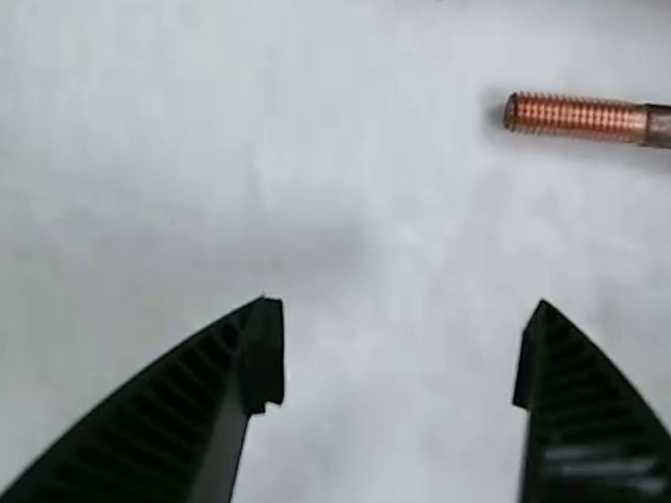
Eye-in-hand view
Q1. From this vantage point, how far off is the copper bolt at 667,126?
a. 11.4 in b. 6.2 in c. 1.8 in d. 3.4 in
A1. b

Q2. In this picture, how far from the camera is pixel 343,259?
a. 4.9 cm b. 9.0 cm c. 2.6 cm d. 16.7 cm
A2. d

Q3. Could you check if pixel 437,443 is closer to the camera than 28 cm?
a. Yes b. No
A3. a

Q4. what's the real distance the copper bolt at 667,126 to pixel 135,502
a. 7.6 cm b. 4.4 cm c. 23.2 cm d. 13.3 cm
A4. d

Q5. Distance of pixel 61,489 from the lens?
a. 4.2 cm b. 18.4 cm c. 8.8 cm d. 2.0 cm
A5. c

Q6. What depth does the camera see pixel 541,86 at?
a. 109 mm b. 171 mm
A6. b

